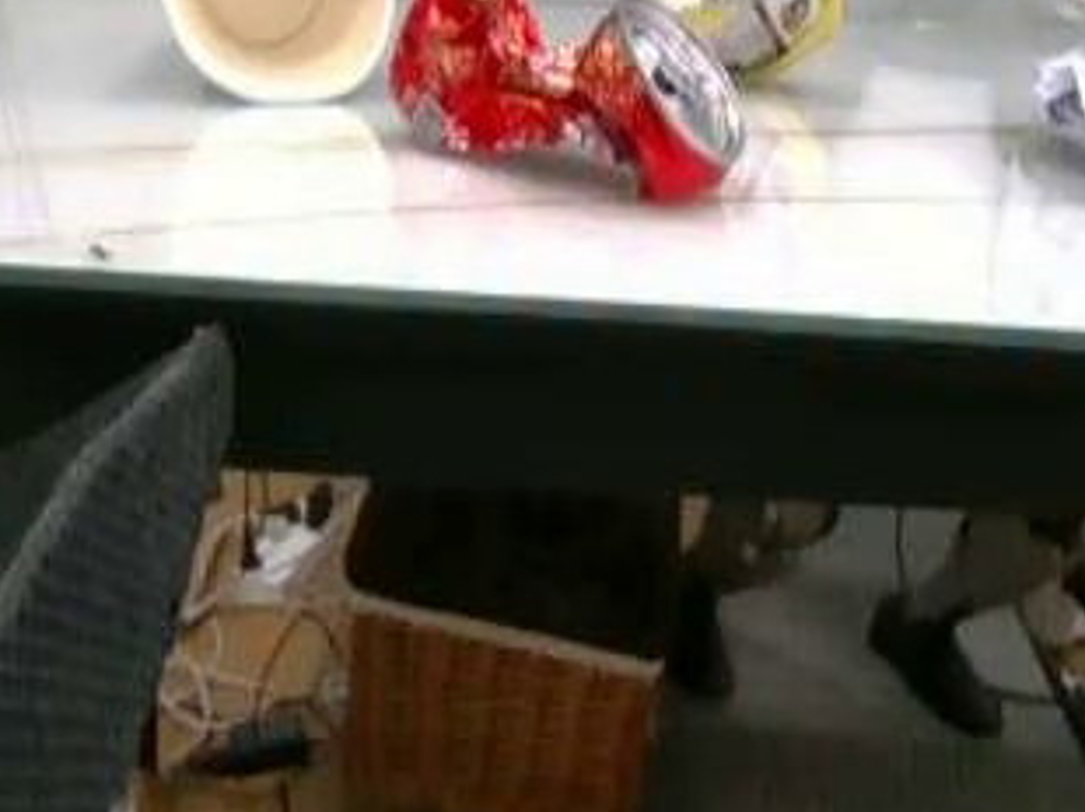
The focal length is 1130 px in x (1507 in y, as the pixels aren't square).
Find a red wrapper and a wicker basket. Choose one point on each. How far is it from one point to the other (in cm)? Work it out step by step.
Red wrapper: at (635, 99), depth ~ 34.8 cm
Wicker basket: at (495, 729), depth ~ 110.1 cm
Offset in the image plane ~ 35.4 cm
Depth offset = 110.1 - 34.8 = 75.3 cm
Total distance = sqrt(offset in the image plane**2 + depth offset**2) = sqrt(35.4**2 + 75.3**2) = 83.2 cm
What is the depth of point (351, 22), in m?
0.465
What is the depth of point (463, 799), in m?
1.127
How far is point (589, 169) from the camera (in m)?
0.395
